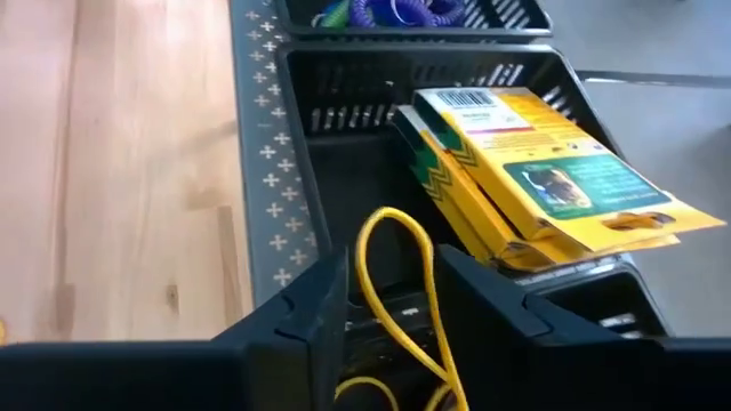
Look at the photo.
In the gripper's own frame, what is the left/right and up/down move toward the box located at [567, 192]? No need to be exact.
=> Right by 7 centimeters / up by 1 centimeter.
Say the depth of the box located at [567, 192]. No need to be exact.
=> 14 centimeters.
